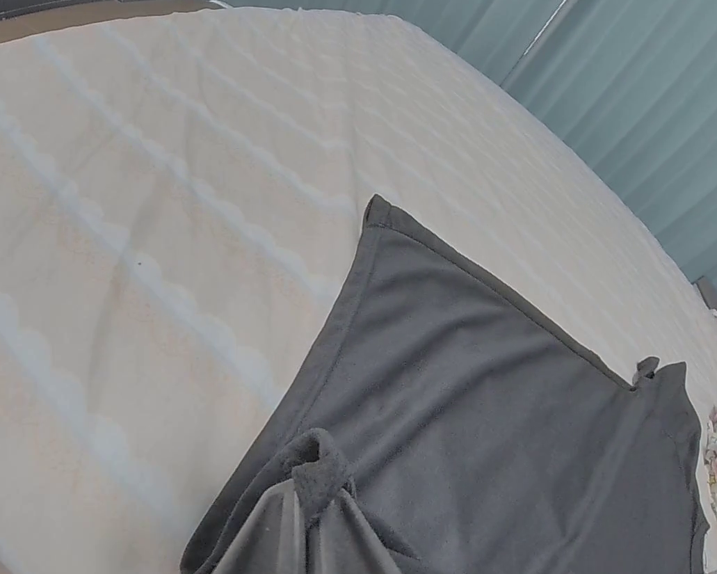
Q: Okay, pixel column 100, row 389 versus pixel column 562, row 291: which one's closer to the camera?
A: Pixel column 100, row 389.
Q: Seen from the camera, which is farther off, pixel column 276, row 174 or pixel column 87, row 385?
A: Pixel column 276, row 174.
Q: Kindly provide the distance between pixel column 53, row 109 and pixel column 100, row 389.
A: ~23.5cm.
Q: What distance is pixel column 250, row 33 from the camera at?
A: ~43.7cm.
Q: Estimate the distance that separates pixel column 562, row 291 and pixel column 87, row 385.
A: ~48.0cm.
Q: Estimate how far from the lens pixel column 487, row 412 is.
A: ~24.4cm.
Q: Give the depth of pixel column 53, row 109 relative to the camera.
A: ~20.7cm.
